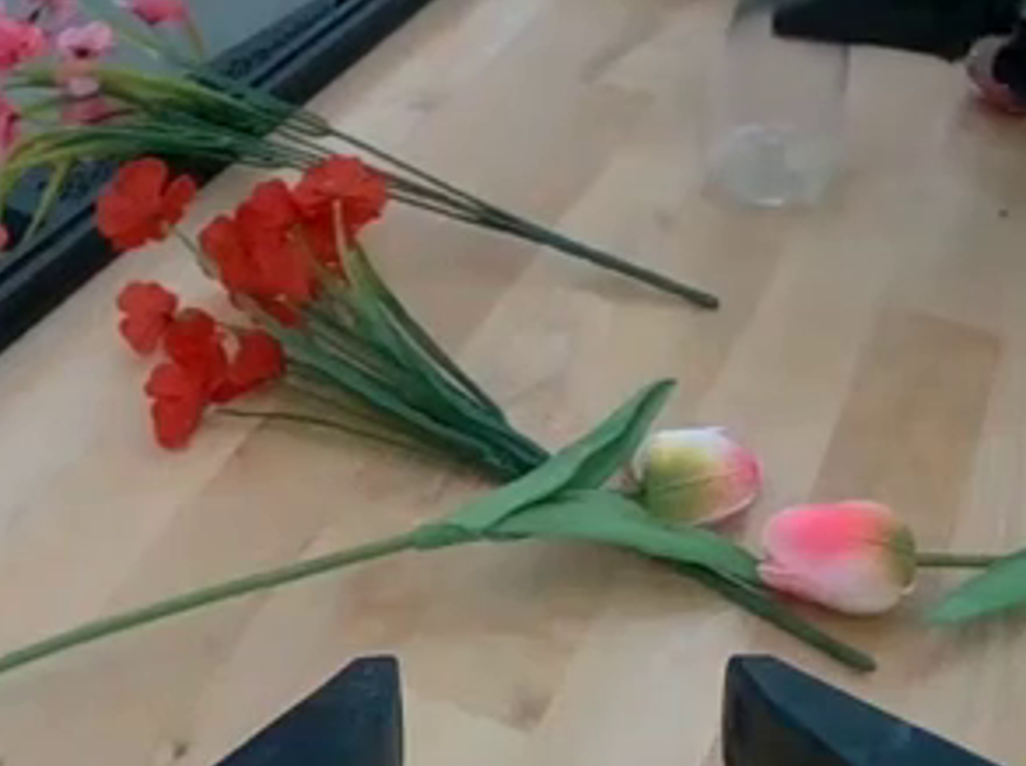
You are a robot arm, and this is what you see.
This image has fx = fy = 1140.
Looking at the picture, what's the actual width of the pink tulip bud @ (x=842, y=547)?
1.2 inches
